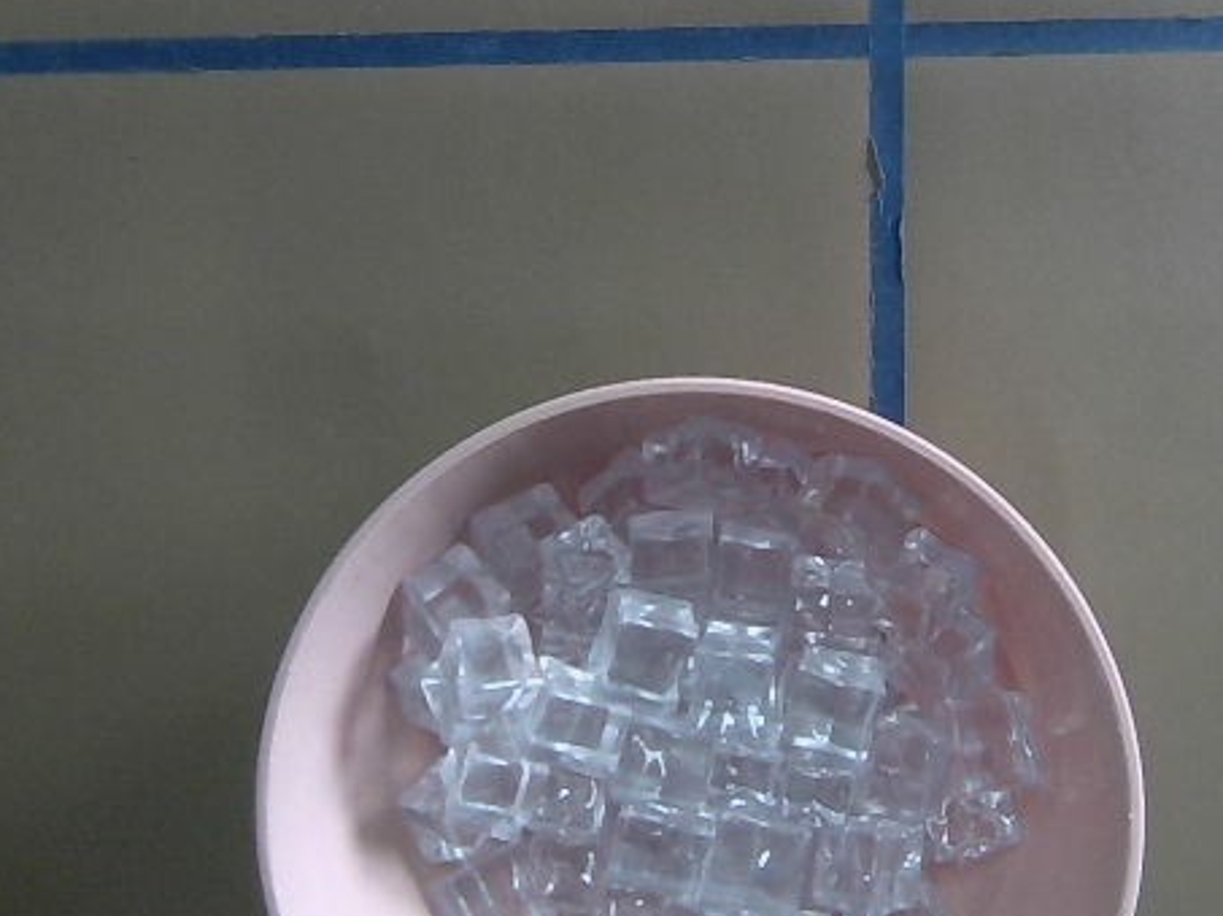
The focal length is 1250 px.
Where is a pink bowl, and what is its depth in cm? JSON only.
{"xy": [1040, 914], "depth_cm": 31.8}
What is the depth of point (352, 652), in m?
0.311
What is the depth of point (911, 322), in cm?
37.8
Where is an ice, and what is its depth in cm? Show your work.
Location: (649, 630)
Opposite edges: (624, 698), (660, 596)
Span in pixels = √((660 − 624)² + (698 − 596)²) = 108 px
Physical span ≈ 2.7 cm
Distance = focal length × physical span ÷ span in pixels = 1250 × 2.7 ÷ 108 = 31.2 cm
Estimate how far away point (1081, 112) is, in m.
0.375
